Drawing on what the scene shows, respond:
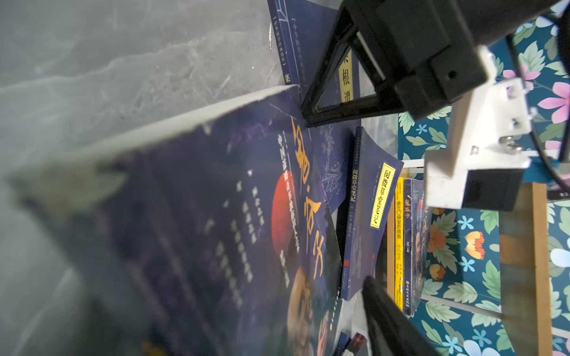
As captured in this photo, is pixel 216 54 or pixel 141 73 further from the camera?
pixel 216 54

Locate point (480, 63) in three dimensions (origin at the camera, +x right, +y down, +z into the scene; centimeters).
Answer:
(6.5, -3.6, 7.1)

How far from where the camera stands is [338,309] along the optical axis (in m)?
0.241

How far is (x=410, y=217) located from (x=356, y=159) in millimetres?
177

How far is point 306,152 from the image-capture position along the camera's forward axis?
164 millimetres

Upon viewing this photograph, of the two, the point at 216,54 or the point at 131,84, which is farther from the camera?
the point at 216,54

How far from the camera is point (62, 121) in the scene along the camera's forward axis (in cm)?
6.6

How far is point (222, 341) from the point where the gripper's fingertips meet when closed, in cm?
3.5

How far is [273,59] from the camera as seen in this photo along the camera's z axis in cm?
14.8

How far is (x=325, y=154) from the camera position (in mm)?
193

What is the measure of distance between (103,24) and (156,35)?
18mm

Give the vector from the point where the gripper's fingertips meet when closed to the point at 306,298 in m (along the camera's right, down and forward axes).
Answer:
(0.008, 0.049, 0.073)

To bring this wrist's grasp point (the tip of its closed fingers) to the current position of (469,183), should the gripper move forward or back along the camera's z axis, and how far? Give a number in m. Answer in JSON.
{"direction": "forward", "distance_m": 0.025}

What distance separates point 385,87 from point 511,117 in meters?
0.069

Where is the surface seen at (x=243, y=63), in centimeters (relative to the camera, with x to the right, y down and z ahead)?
(-3.4, -6.4, 12.6)

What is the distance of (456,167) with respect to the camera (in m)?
0.114

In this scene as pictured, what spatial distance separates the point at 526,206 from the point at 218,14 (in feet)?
1.332

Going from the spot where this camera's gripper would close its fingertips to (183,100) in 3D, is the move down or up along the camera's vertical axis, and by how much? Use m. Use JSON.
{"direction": "up", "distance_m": 0.083}

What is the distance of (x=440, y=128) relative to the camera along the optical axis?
566mm

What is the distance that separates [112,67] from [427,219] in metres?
0.493

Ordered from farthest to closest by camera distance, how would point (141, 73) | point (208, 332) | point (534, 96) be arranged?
point (534, 96), point (141, 73), point (208, 332)

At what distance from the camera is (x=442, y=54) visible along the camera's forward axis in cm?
7.4

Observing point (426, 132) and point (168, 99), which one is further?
point (426, 132)

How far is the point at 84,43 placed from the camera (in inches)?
2.73

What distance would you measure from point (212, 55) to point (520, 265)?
0.458 meters

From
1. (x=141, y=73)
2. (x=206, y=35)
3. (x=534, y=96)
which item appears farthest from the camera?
(x=534, y=96)

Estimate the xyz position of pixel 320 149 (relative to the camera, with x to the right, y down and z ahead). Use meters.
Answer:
(0.021, -0.019, 0.184)
